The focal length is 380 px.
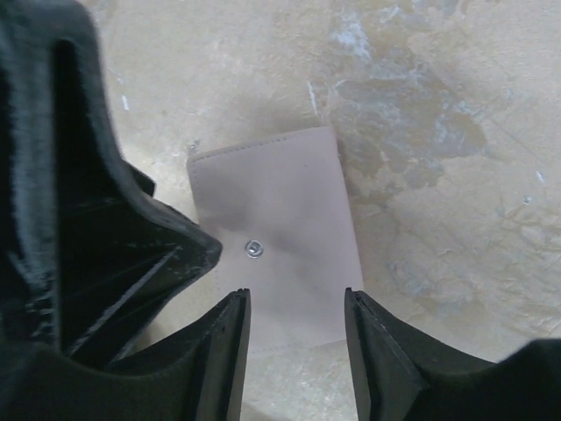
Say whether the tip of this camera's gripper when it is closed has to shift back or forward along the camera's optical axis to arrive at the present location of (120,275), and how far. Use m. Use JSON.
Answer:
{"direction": "back", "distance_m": 0.033}

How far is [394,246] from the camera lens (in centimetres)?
19.7

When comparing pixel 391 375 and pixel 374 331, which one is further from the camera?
pixel 374 331

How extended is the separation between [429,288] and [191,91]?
0.565 ft

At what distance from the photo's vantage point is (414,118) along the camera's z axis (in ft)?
0.65

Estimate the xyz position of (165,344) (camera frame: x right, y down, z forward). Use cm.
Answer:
(-2.8, 3.3, 9.4)

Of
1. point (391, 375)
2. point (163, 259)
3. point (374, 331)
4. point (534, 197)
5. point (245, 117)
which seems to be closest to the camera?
point (391, 375)

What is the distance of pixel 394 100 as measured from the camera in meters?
0.20

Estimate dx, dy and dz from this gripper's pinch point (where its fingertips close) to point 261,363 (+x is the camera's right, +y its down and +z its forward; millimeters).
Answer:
(-17, 48, 66)

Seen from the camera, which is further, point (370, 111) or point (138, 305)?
point (370, 111)

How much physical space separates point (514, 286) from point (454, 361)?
0.14 metres

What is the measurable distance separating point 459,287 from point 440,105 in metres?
0.10

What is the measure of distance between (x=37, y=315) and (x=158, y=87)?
0.18 metres

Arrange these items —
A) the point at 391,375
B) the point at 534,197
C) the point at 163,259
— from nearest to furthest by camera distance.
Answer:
the point at 391,375 < the point at 163,259 < the point at 534,197

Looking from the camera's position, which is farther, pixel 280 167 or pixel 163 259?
pixel 280 167

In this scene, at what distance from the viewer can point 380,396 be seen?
0.282ft

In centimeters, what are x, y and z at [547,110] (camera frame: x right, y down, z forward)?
(13.4, -5.0, 18.2)

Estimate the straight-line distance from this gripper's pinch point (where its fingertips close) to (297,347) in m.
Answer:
0.07

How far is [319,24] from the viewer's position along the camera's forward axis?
0.21 meters

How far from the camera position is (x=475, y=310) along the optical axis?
0.19m

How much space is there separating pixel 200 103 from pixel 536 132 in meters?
0.18

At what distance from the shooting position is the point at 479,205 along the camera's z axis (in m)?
0.19

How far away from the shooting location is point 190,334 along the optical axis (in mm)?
99

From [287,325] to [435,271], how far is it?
8.2 cm

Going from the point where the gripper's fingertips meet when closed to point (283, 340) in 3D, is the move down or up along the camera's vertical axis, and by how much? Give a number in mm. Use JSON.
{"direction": "down", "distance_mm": 32}

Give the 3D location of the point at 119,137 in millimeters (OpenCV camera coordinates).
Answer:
(-97, -44, 236)

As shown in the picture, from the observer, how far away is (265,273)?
0.20 meters
